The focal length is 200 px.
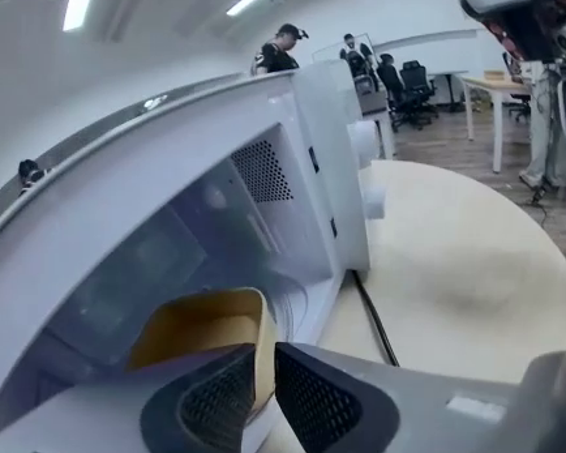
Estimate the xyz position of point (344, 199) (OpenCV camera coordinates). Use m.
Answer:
(0.064, -0.028, 0.200)

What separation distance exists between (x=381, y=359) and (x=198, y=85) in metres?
5.137

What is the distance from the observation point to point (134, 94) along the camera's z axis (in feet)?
7.977

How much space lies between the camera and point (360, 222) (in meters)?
0.213

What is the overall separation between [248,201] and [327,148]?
0.310 feet

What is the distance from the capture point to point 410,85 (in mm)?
3226

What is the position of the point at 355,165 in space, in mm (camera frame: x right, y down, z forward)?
(67, -57, 177)

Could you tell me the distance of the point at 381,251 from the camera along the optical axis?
304mm

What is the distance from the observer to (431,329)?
0.604 ft

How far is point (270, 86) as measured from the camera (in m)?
0.128

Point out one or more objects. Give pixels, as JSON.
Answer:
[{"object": "tan food container", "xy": [192, 327]}]

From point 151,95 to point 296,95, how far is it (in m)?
4.009

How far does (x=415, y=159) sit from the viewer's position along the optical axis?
6.937 ft

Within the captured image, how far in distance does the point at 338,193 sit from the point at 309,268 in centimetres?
9.8

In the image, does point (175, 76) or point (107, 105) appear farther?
point (175, 76)

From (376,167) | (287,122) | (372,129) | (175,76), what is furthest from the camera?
(175,76)

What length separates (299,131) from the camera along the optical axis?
155 millimetres

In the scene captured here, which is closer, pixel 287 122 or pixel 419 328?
pixel 287 122
